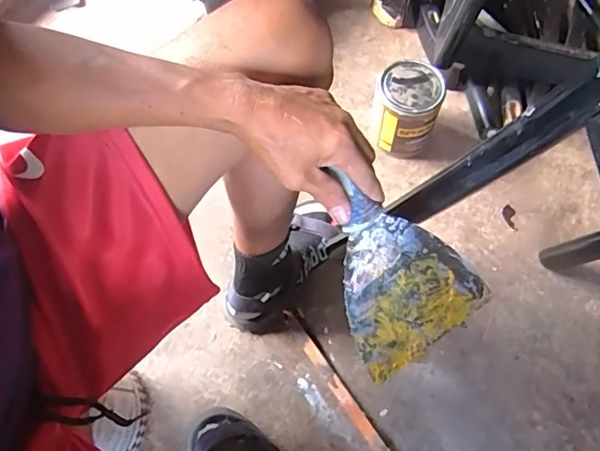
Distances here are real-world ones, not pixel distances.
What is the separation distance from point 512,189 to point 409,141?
199mm

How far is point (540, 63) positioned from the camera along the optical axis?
0.75 m

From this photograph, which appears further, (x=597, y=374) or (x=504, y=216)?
(x=504, y=216)

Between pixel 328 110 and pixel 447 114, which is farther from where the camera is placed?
pixel 447 114

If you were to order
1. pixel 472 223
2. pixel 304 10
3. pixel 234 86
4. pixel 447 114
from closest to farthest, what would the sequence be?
pixel 234 86, pixel 304 10, pixel 472 223, pixel 447 114

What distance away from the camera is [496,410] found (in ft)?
2.20

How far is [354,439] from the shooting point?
0.67 meters

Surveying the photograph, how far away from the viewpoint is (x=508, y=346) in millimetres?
705

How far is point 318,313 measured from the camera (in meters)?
0.74

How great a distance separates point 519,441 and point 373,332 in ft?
1.36

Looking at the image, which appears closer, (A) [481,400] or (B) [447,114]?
(A) [481,400]

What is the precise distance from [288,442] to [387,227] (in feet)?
1.30

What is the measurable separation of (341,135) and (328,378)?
0.45 m

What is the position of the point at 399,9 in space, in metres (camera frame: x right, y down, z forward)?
(0.187, -0.407, 0.889)

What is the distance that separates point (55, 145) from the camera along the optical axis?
1.236 ft

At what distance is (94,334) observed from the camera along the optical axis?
0.41 metres

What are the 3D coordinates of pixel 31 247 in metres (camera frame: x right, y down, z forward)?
(-0.198, 0.016, 0.373)

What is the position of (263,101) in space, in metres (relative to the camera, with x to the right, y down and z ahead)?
(-0.025, -0.087, 0.337)

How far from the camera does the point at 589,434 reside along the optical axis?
2.148 ft

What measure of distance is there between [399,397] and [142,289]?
0.41m

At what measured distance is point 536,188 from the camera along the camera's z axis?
79.5cm

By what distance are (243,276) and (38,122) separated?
1.102 feet

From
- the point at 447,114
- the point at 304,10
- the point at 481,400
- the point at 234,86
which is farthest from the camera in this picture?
the point at 447,114
